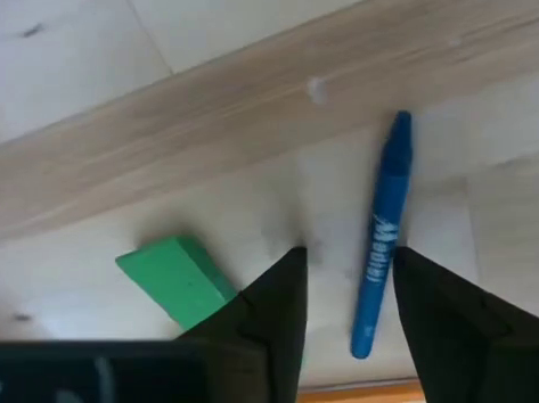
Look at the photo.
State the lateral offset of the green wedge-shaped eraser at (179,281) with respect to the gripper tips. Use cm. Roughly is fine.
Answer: Looks like 5 centimetres left.
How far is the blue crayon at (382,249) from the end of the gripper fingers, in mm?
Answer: About 11 millimetres from the blue crayon at (382,249).
